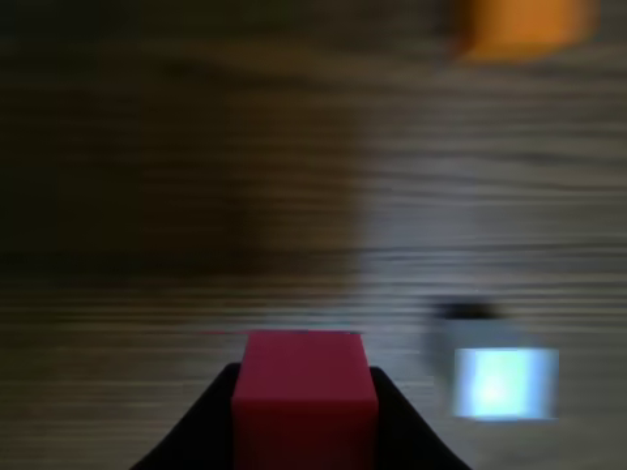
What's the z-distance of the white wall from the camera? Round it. Can't see any white wall.
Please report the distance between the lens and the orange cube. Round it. 13 cm.
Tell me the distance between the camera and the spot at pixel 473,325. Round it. 16 cm.
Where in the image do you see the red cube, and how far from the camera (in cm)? 305,384, 8 cm
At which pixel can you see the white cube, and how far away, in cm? 504,383, 15 cm
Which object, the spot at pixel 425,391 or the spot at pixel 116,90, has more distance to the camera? The spot at pixel 425,391.
